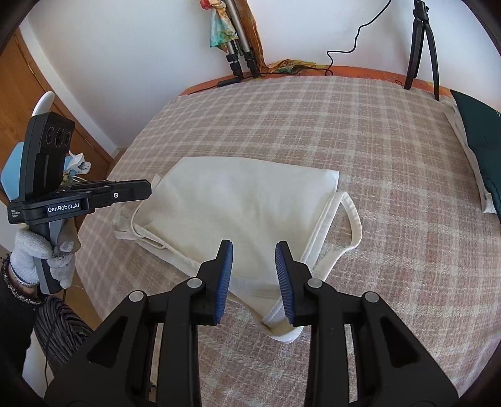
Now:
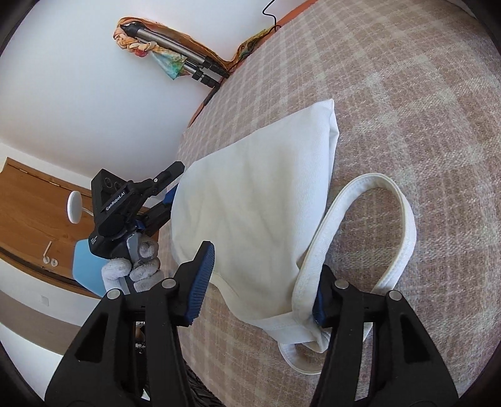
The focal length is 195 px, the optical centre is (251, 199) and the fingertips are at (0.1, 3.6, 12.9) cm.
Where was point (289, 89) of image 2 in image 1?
[320, 142]
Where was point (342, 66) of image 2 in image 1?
[370, 158]
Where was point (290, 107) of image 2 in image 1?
[316, 159]
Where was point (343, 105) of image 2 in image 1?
[358, 188]
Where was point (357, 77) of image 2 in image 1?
[377, 175]
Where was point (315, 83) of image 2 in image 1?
[344, 155]
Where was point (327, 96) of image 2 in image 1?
[349, 173]
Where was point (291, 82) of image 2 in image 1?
[325, 138]
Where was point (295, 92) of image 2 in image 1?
[325, 149]
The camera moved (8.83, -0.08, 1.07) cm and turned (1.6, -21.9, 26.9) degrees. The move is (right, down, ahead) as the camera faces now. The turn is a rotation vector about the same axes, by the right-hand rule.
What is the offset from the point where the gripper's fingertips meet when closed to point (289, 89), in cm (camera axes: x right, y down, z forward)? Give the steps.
Match in image 1: (320, 142)
Lens distortion: large, but it mostly cancels out here
Without the rotation = (320, 142) rotated by (-1.6, 21.9, -26.9) degrees = (374, 87)
Parallax in x = 374 − 289 = 85 px
Pixels from centre = 374 − 251 = 123 px
Depth = (focal length × move right − pixels from centre × move ahead) / parallax = (195 × 8.83 − 123 × 1.07) / 85 = (1721.85 − 131.61) / 85 = 1590.24 / 85 = 18.7 cm
Right of the camera ≈ 4.1 cm
Down from the camera ≈ -12.1 cm
From the fingertips = (right, down, depth) − fingertips = (4.1, -12.1, 18.7) − (0.1, 3.6, 12.9) = (4.0, -15.7, 5.8) cm
Between the fingers? no
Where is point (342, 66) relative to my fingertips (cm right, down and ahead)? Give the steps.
Match in image 1: (370, 158)
Lens distortion: large, but it mostly cancels out here
Without the rotation = (370, 158) rotated by (-1.6, 21.9, -26.9) degrees = (456, 61)
Parallax in x = 456 − 342 = 114 px
Pixels from centre = 456 − 251 = 205 px
Depth = (focal length × move right − pixels from centre × move ahead) / parallax = (195 × 8.83 − 205 × 1.07) / 114 = (1721.85 − 219.35) / 114 = 1502.5 / 114 = 13.2 cm
Right of the camera ≈ 8.2 cm
Down from the camera ≈ -12.1 cm
From the fingertips = (right, down, depth) − fingertips = (8.2, -12.1, 13.2) − (0.1, 3.6, 12.9) = (8.1, -15.7, 0.3) cm
Between the fingers? no
